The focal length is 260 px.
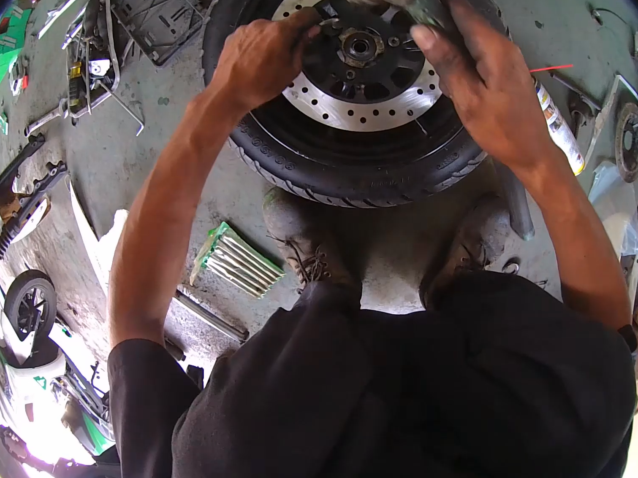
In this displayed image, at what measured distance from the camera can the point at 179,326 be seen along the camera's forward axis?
0.738 metres

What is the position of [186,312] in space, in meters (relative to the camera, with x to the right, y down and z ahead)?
(-0.407, 0.221, 0.694)

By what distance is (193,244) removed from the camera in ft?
1.813

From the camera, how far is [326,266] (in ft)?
1.397

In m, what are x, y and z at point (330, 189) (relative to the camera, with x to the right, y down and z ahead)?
(0.016, -0.068, 0.350)

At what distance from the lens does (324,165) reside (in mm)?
336

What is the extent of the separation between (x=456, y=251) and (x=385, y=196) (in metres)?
0.193

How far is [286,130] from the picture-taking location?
0.323 meters

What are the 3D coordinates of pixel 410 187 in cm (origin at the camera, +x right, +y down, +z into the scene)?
(12.5, -7.0, 33.4)

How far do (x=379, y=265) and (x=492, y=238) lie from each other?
0.776 ft

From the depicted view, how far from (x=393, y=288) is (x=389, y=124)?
0.379m

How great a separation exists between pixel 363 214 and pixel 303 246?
0.401 feet

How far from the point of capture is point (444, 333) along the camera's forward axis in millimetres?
524

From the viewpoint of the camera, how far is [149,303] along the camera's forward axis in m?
0.200

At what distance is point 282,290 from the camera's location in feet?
1.919

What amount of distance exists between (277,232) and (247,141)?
174 mm

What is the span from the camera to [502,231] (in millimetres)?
379

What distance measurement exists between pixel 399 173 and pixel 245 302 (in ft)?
1.605
